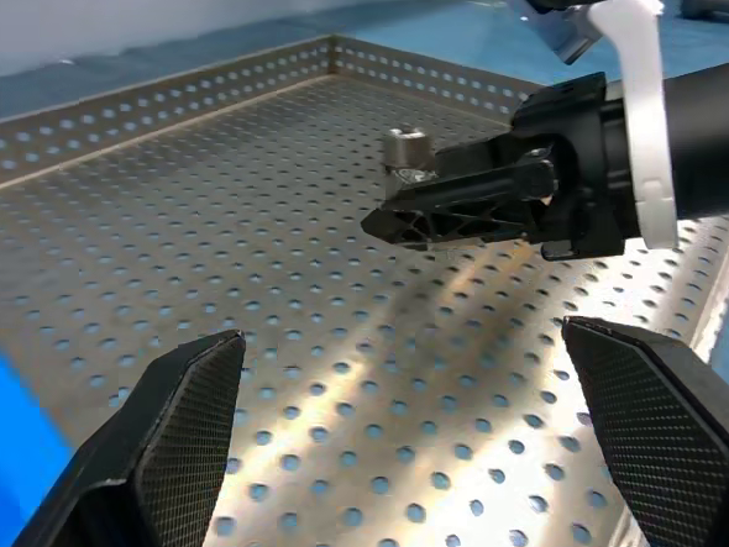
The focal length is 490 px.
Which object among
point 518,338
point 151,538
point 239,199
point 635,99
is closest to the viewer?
point 151,538

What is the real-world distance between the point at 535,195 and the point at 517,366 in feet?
0.307

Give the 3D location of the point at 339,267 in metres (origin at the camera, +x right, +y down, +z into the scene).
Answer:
(-0.014, -0.003, 0.278)

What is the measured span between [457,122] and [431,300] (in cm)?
25.5

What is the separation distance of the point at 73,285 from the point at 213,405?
0.217 meters

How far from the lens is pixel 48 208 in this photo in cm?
31.4

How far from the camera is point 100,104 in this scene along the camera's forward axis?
36.4cm

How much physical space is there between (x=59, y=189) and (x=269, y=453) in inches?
10.32

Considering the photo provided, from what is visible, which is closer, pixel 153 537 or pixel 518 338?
pixel 153 537

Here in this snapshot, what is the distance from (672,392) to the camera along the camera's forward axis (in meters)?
0.070

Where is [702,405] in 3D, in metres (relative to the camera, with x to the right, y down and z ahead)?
(0.046, 0.018, 0.066)

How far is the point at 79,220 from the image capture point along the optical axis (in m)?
0.304

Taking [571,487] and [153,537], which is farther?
[571,487]

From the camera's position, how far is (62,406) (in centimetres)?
20.1

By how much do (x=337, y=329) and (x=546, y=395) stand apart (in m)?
0.101

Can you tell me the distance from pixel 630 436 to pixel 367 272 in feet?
0.652

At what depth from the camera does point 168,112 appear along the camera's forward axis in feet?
1.342

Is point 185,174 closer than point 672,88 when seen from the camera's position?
No

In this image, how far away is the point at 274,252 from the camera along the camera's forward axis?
0.287m

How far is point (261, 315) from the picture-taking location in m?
0.245

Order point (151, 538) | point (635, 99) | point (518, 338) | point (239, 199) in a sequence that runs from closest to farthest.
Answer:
point (151, 538) < point (635, 99) < point (518, 338) < point (239, 199)

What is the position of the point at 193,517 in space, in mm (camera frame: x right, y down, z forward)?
(-26, 38, 74)

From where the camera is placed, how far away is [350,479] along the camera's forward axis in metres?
0.181
